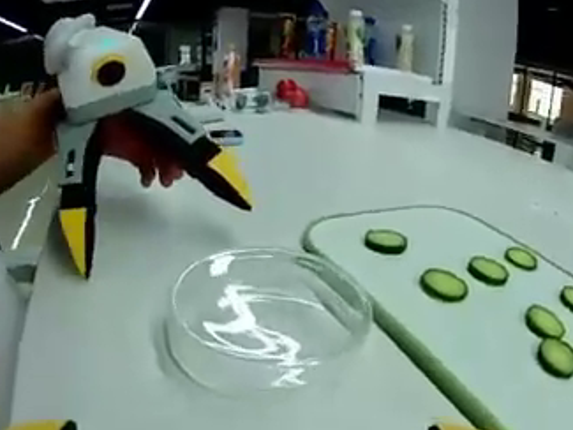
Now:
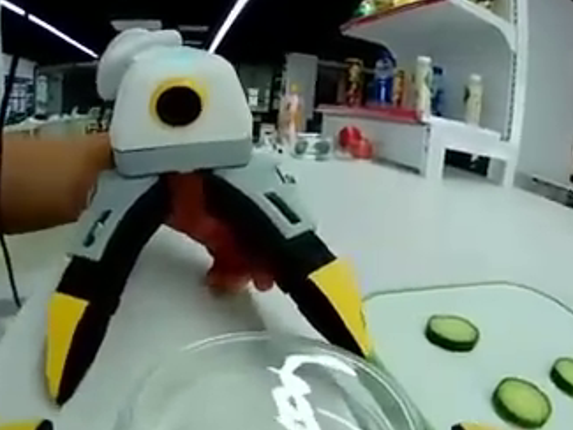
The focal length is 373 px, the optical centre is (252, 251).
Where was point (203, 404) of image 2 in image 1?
[208, 302]
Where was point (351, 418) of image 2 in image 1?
[315, 299]
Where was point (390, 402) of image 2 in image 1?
[341, 285]
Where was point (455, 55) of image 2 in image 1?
[387, 7]
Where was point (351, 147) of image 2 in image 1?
[288, 97]
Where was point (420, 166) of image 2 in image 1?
[355, 111]
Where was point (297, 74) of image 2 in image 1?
[228, 29]
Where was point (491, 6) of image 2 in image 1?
out of view
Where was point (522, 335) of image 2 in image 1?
[444, 242]
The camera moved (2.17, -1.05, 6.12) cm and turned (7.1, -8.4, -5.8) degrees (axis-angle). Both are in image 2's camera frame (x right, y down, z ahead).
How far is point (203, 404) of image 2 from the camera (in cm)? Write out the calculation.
In image 1: (208, 302)
Lens distortion: too large to triangulate
Estimated depth ≈ 14.7 cm
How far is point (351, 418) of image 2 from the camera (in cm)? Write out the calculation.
In image 1: (315, 299)
Lens distortion: too large to triangulate
Estimated depth ≈ 14.1 cm
